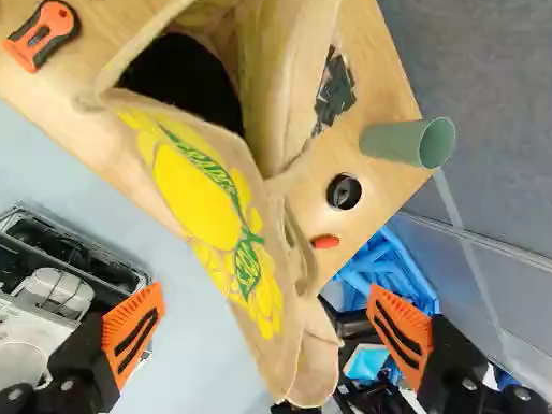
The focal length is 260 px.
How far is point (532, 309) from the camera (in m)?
0.95
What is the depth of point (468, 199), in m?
0.76
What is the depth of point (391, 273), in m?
1.52
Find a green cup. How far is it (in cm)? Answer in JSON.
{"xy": [406, 142], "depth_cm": 44.4}
